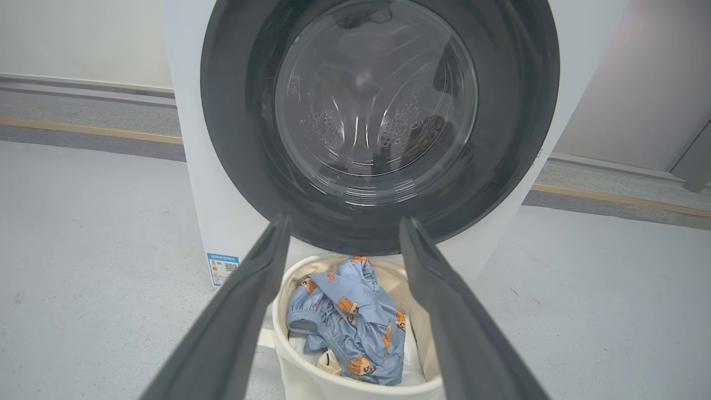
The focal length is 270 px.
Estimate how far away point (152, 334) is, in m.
0.579
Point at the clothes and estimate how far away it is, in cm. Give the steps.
Pixel: (349, 321)
Edges: (319, 350), (394, 303)
Apparent size = sqrt((394 - 319)^2 + (350 - 303)^2) = 89 px
True size ≈ 16.1 cm
Distance from the camera = focal length * true size / apparent size = 270 * 16.1 / 89 = 48.8 cm
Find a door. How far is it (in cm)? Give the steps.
Pixel: (377, 100)
Edges: (207, 127), (548, 127)
Apparent size = 548 - 207 = 341 px
True size ≈ 49.3 cm
Distance from the camera = focal length * true size / apparent size = 270 * 49.3 / 341 = 39.0 cm
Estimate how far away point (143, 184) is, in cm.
103.8
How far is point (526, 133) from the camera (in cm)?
39.3
